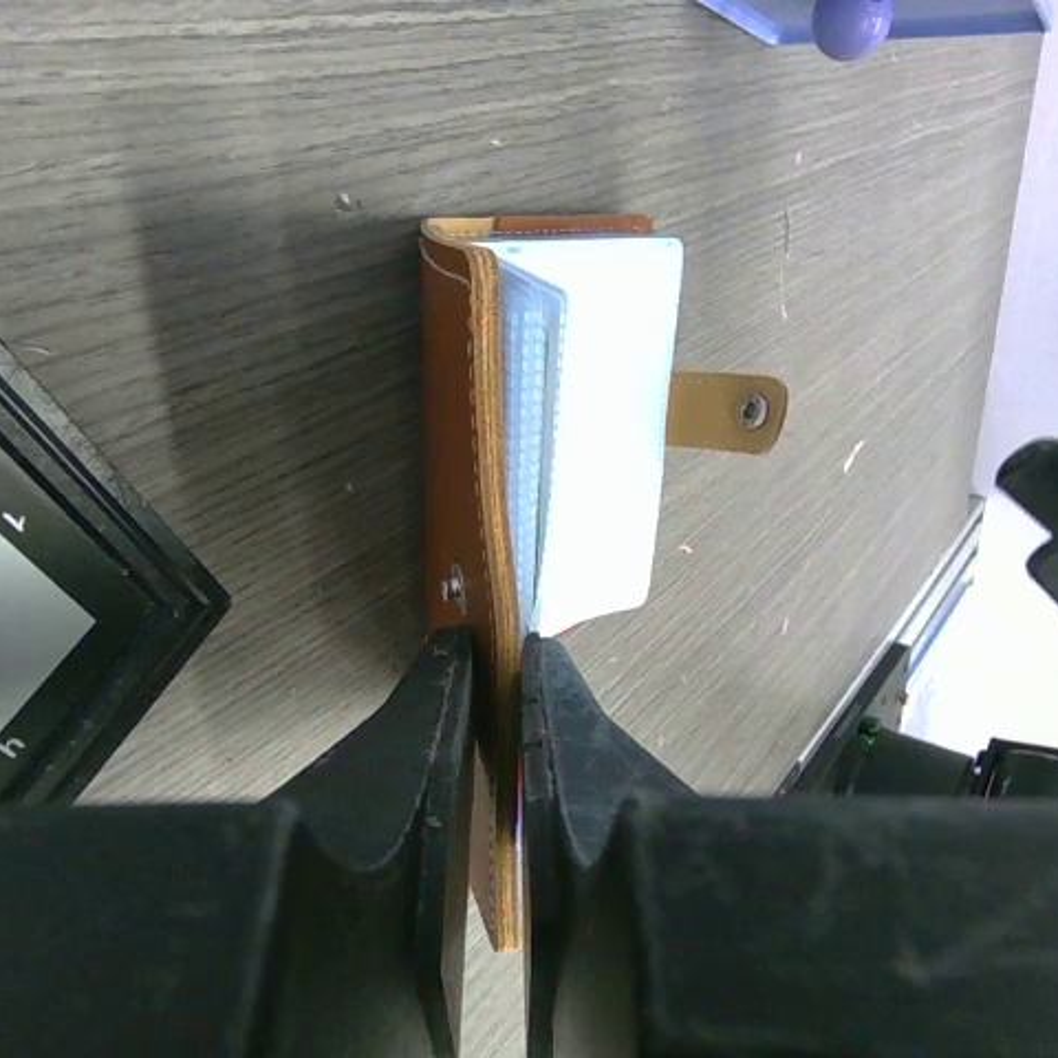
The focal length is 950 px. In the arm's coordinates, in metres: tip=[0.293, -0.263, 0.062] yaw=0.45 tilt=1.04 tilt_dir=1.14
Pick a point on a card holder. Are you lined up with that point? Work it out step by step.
Card holder: at (724, 406)
Going straight down, the gripper lands at: (283, 585)
Gap right in the picture ≈ 0.121 m
Gap up in the picture ≈ 0.020 m
Picture right, in the arm's axes = (cos(yaw), sin(yaw)) = (cos(0.45), sin(0.45)) = (0.900, 0.435)
Picture up, in the arm's axes = (-sin(yaw), cos(yaw)) = (-0.435, 0.900)
Move = gap right · picture right + gap up · picture up = 0.121 · (0.900, 0.435) + 0.020 · (-0.435, 0.900) = (0.100, 0.071) m
New position = tip + move = (0.293, -0.263) + (0.100, 0.071) = (0.393, -0.192) m
Length of the move = √(0.100² + 0.071²) = 0.123 m
Lined up (within 0.02 m)? 0.123 ≥ 0.02, so no
